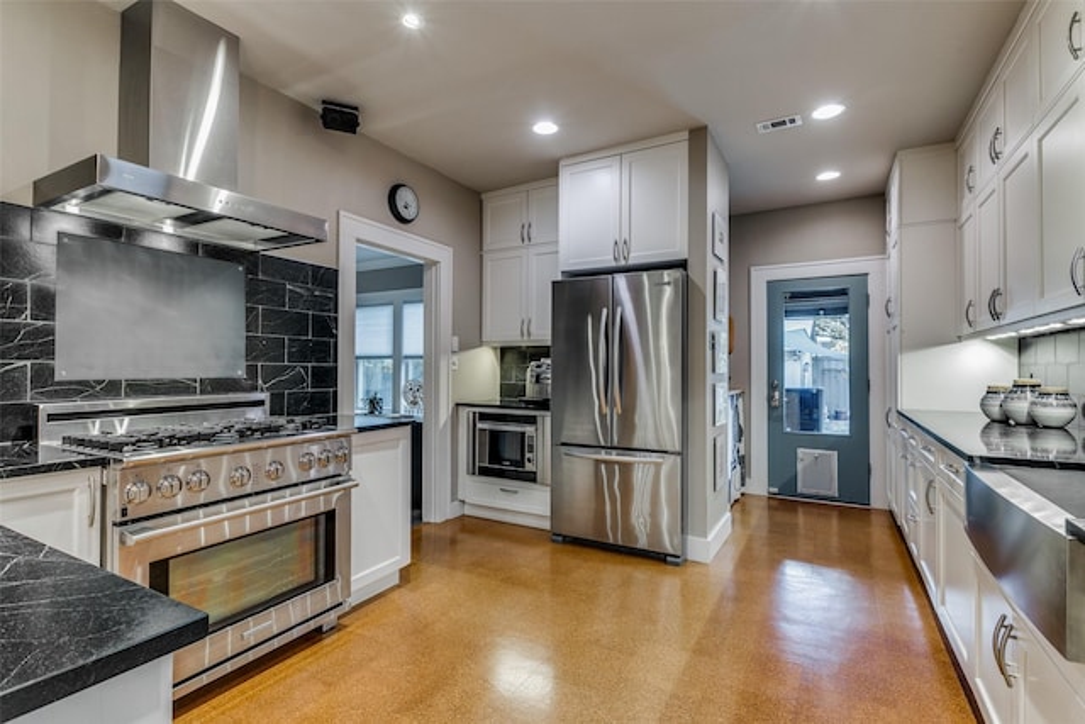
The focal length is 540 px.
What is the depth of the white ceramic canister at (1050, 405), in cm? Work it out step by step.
Opposite edges: (1030, 407), (1077, 407)
Real size ≈ 20.9 cm
Size in pixels = 1077 − 1030 = 47 px
Depth = focal length × real size / size in pixels = 540 × 20.9 / 47 = 240.1 cm
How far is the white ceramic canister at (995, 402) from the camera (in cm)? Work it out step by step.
Opposite edges: (993, 384), (993, 422)
Real size ≈ 19.8 cm
Size in pixels = 422 − 384 = 38 px
Depth = focal length × real size / size in pixels = 540 × 19.8 / 38 = 281.4 cm
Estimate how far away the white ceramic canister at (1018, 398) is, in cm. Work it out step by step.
Opposite edges: (1022, 378), (1022, 425)
Real size ≈ 22.7 cm
Size in pixels = 425 − 378 = 47 px
Depth = focal length × real size / size in pixels = 540 × 22.7 / 47 = 260.8 cm
